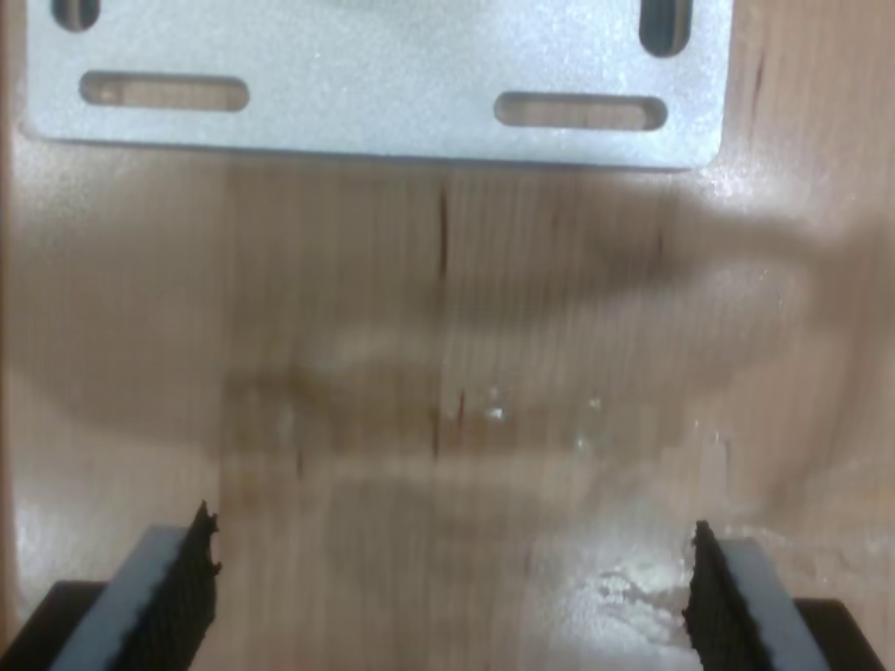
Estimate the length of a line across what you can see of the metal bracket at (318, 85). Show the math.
Actual size ≈ 12.2 cm
Endpoints: (27, 85), (725, 85)
Size in the image = 725 - 27 = 698 px
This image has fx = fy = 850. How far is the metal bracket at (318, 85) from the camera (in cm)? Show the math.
Distance = focal length * actual size / size in the image = 850 * 12.2 / 698 = 14.9 cm
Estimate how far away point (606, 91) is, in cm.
15.0
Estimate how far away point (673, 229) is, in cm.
15.8
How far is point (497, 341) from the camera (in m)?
0.161
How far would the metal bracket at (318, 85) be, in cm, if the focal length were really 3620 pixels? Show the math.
Distance = focal length * actual size / size in the image = 3620 * 12.2 / 698 = 63.3 cm
